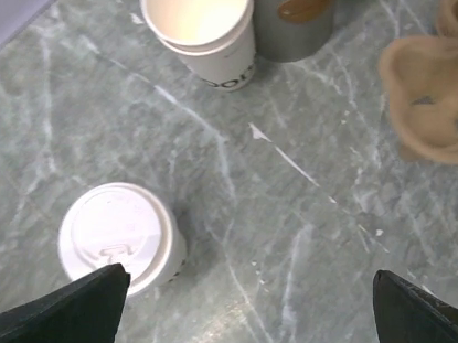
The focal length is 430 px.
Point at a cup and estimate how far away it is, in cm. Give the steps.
Pixel: (195, 0)
Edges: (148, 24), (252, 24)
Apparent size = 252 - 148 = 104 px
Real size ≈ 8.4 cm
Distance from the camera = focal length · real size / apparent size = 430 · 8.4 / 104 = 34.7 cm
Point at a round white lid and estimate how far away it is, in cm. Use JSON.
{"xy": [113, 226], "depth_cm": 32.3}
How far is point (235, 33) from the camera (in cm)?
35.0
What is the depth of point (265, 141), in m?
0.45
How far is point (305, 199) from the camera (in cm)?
44.0
